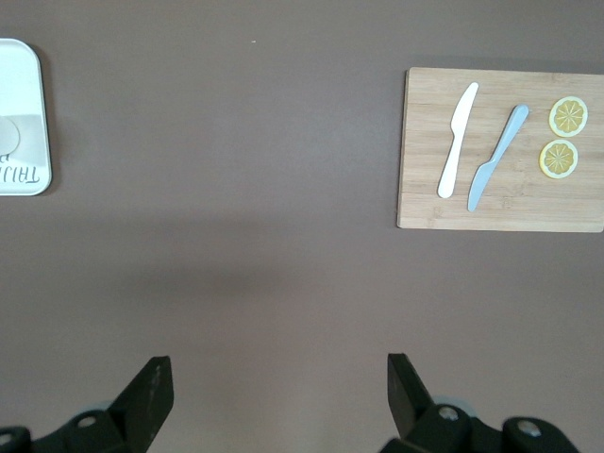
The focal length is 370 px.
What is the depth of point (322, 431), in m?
0.628
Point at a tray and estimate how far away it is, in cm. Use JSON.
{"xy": [28, 105], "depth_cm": 53.1}
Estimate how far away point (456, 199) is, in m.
0.560
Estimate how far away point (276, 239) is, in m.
0.575
